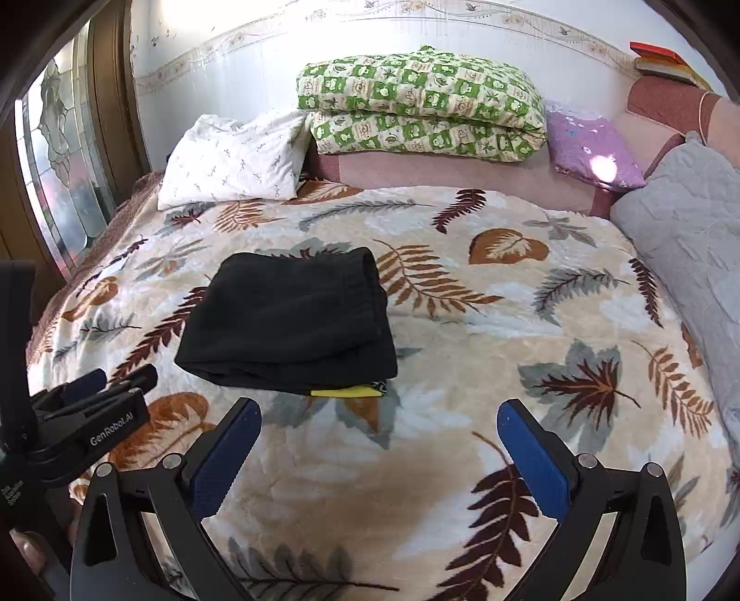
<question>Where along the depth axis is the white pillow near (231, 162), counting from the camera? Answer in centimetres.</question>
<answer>48.4</answer>
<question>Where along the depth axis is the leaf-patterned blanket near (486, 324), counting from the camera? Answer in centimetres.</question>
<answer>28.9</answer>
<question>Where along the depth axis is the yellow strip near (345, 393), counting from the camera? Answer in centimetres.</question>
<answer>23.2</answer>
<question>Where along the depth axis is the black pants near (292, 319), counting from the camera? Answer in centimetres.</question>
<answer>23.2</answer>
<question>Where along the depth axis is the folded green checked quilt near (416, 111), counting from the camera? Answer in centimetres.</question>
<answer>40.6</answer>
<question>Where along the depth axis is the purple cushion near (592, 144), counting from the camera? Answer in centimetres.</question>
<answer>43.0</answer>
